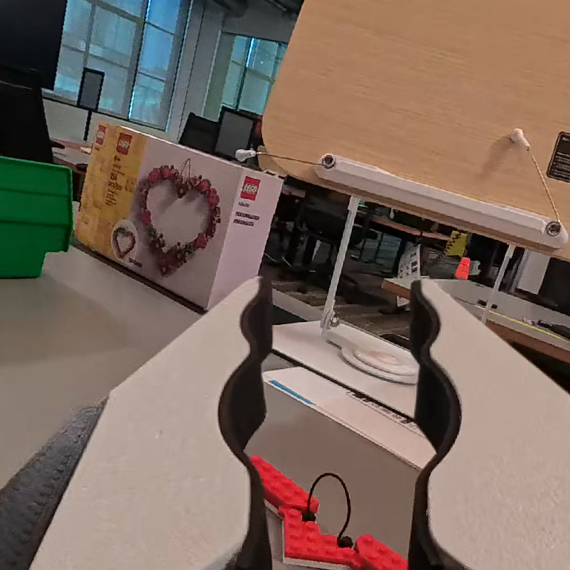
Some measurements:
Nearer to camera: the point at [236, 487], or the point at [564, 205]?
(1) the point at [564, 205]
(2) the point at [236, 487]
2

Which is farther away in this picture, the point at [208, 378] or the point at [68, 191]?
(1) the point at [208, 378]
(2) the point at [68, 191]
2

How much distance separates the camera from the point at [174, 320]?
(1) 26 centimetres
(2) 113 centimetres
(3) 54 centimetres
3

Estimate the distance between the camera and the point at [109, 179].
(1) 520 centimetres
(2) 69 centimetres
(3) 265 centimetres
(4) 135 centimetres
2

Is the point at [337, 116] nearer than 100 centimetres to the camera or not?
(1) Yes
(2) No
1

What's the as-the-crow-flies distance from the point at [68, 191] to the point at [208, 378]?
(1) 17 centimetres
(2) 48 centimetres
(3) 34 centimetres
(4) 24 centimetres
2

